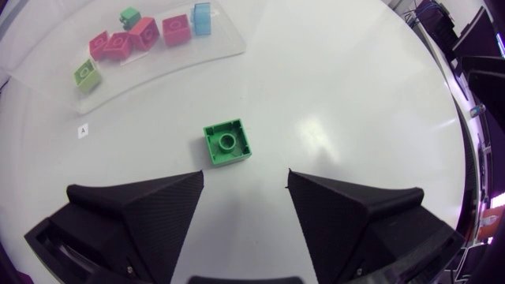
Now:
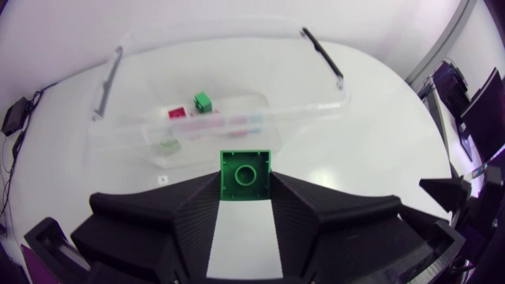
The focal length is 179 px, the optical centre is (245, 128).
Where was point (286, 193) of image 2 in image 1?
on the gripper
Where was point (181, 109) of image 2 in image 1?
[104, 33]
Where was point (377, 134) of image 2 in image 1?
[374, 45]
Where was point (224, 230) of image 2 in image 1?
hidden
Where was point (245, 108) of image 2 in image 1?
[189, 16]
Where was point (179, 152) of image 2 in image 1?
[102, 86]
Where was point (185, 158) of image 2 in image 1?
[108, 91]
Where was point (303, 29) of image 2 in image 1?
out of view
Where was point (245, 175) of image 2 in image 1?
moved
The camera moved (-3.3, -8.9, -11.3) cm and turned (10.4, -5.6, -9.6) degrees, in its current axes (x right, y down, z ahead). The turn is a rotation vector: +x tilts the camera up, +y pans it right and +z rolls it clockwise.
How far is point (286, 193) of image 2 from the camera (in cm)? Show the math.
In image 1: it moves with the camera, so can't triangulate
Depth ≈ 7.2 cm
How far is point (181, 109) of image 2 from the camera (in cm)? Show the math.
In image 1: (104, 33)
Lens distortion: too large to triangulate
Depth ≈ 31.8 cm
